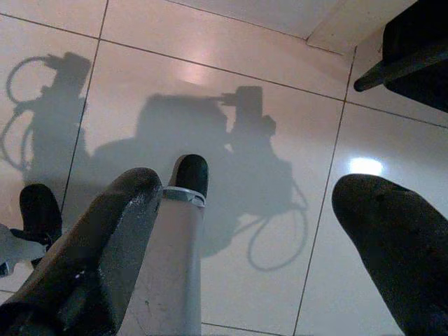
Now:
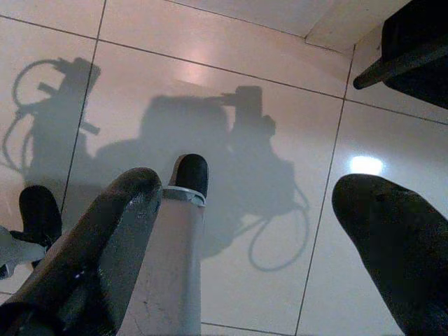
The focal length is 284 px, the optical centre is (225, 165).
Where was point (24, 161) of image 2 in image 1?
[23, 159]
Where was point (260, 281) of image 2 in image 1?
[259, 281]
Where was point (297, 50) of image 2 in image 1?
[298, 51]
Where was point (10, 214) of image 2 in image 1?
[10, 212]
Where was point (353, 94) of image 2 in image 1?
[354, 96]
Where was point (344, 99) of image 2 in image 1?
[344, 101]
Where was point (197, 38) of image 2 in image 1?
[198, 39]
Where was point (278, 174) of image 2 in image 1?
[277, 175]
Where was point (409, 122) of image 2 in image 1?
[409, 124]
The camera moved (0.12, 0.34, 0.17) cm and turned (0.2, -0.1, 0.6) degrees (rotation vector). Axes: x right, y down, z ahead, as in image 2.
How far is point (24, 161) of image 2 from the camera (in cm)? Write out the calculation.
In image 1: (23, 159)
Lens distortion: small
With the camera's turn undone = (23, 159) rotated by (-0.2, 0.1, -0.6) degrees = (24, 162)
Parallax in y = 162 - 161 = 1 px, too small to triangulate
Estimated depth ≈ 59.6 cm
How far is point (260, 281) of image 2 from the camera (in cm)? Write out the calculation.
In image 1: (259, 281)
Lens distortion: small
With the camera's turn undone = (259, 281) rotated by (-0.2, 0.1, -0.6) degrees = (261, 282)
Parallax in x = 261 - 260 = 1 px, too small to triangulate
Estimated depth ≈ 65.4 cm
